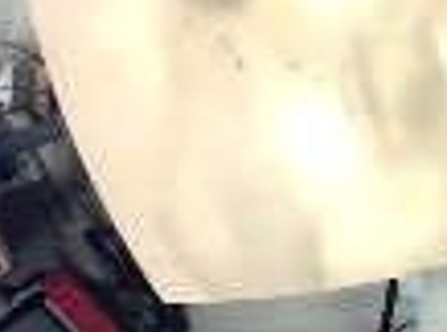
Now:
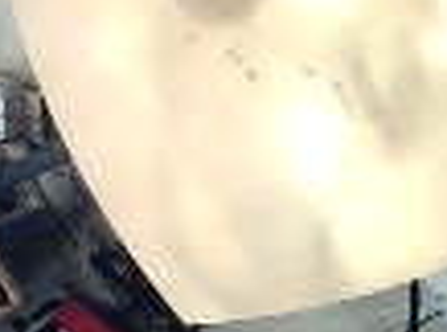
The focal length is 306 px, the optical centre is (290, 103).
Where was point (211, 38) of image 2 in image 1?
[206, 26]
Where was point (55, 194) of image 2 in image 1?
[55, 166]
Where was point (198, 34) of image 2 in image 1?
[195, 22]
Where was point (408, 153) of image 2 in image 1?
[398, 152]
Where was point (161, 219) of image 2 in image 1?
[150, 197]
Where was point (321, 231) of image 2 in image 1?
[310, 223]
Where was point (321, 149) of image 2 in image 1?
[306, 142]
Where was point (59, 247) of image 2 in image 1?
[54, 219]
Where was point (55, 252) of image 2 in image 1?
[49, 223]
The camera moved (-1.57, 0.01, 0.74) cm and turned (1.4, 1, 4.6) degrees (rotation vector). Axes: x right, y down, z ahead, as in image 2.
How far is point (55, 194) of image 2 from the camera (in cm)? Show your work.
Match in image 1: (55, 166)
Lens distortion: too large to triangulate
Estimated depth ≈ 152.8 cm
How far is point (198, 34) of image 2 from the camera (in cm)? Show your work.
Match in image 1: (195, 22)
Lens distortion: small
Without the rotation = (195, 22) rotated by (-1.4, -1, -4.6) degrees = (184, 38)
Shift in x = 184 - 198 = -14 px
Pixels from centre = 184 - 290 = -106 px
Depth = (focal length * move right - pixels from centre * move ahead) / shift = (306 * (-1.57) - (-106) * 0.74) / (-14) = (-480.42 - (-78.44)) / (-14) = -401.98 / (-14) = 28.7 cm
